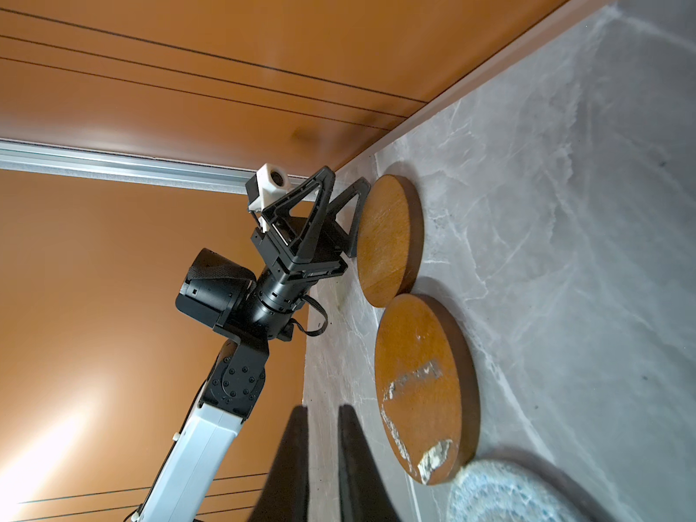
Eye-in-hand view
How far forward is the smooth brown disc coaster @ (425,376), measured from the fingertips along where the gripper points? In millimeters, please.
67 mm
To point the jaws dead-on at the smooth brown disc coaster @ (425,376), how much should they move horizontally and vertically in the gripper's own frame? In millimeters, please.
62 mm to the right, 57 mm down
